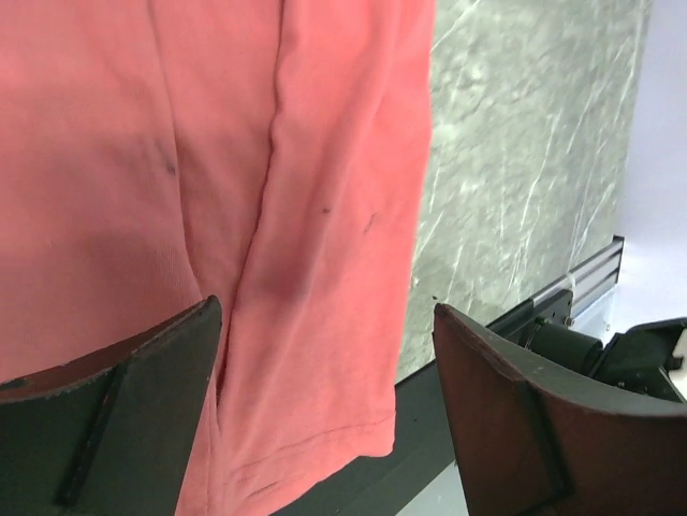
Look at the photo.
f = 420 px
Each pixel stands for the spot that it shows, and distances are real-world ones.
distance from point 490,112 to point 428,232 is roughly 104 millimeters
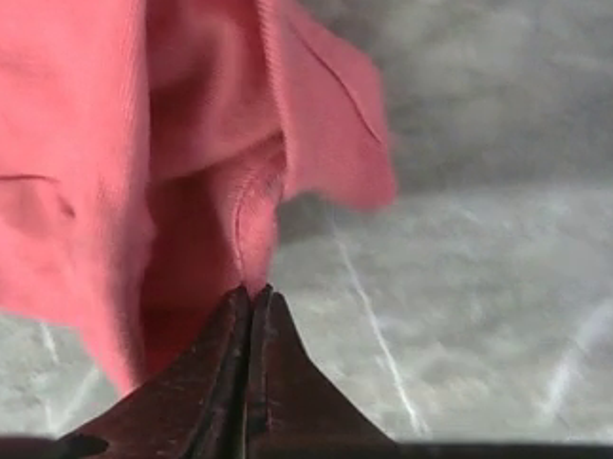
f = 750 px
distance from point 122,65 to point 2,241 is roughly 64 millimeters
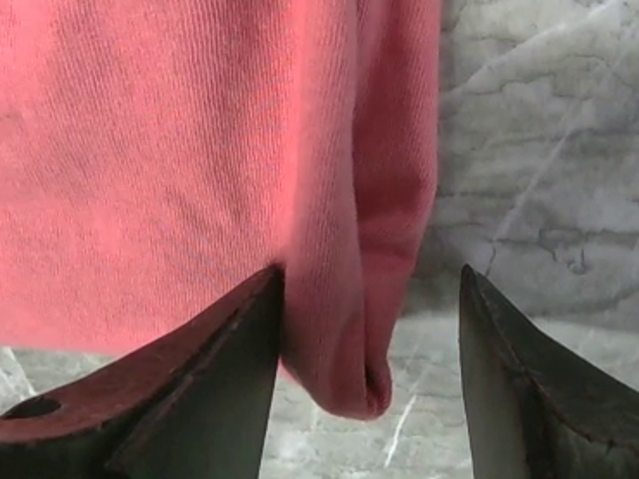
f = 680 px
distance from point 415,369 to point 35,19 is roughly 115 millimeters
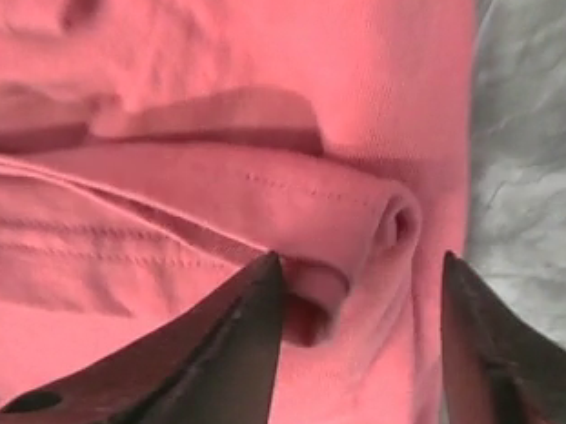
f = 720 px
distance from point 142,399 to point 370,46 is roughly 92 millimeters
